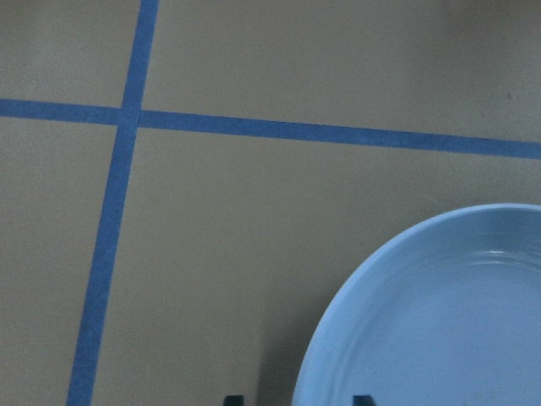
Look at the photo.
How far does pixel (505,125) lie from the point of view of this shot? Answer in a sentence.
Pixel (505,125) has a depth from the camera of 21.4 centimeters.

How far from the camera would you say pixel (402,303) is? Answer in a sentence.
In this image, the depth of pixel (402,303) is roughly 17.6 centimeters.

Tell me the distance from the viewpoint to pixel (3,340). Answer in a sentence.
Pixel (3,340) appears at a camera distance of 16.9 centimeters.

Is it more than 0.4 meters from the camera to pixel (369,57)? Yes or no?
no

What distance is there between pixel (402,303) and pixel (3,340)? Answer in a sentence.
A string stretched from pixel (402,303) to pixel (3,340) would measure 17.5 centimeters.

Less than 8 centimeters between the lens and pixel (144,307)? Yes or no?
no

